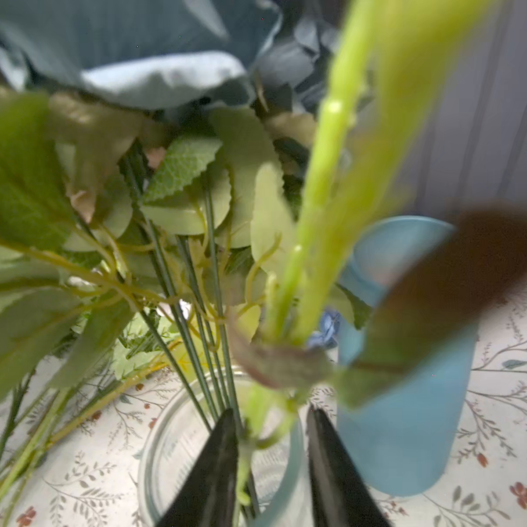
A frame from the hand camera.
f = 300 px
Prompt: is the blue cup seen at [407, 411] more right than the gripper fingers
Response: yes

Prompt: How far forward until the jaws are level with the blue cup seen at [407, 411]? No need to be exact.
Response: 2 in

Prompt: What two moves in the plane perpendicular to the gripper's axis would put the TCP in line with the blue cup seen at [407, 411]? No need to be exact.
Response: right 3 in and down 3 in

